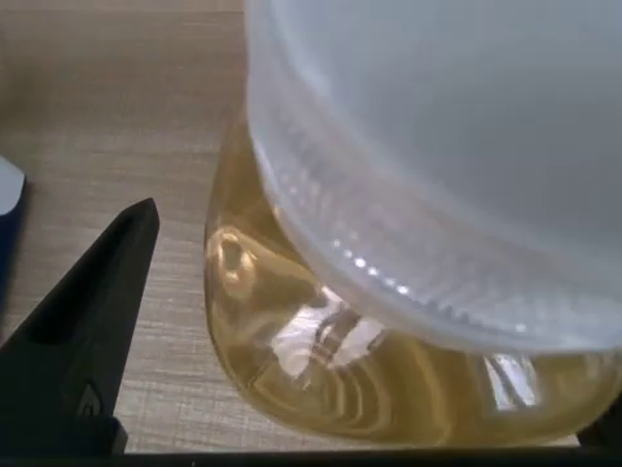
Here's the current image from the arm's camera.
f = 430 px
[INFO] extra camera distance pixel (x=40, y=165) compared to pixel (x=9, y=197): 3.9 centimetres
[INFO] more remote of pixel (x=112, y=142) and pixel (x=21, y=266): pixel (x=112, y=142)
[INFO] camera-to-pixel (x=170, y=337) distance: 20.6 centimetres
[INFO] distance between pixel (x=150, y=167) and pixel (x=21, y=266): 8.8 centimetres
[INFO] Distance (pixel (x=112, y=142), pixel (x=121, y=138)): 0.6 centimetres
